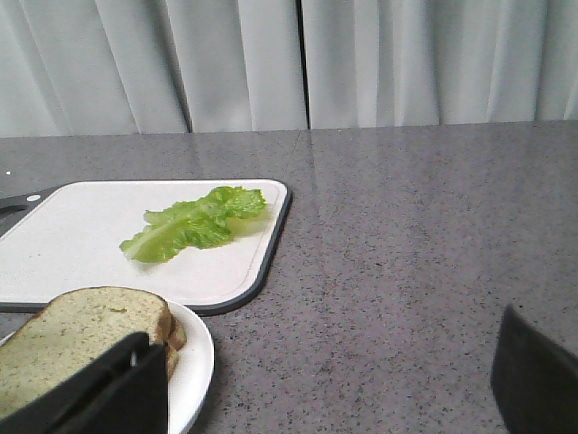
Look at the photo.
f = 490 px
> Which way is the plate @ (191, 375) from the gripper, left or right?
Confirmed: left.
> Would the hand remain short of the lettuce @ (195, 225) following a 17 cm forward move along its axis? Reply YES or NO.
YES.
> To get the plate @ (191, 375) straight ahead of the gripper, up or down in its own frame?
To aim directly at the plate @ (191, 375), the end effector must shift, in its own frame, down.
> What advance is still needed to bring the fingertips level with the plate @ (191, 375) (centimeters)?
19.5 cm along the approach axis.
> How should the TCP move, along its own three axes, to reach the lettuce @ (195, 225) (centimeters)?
You'd move 13.2 cm left, 10.5 cm down and 38.0 cm forward.
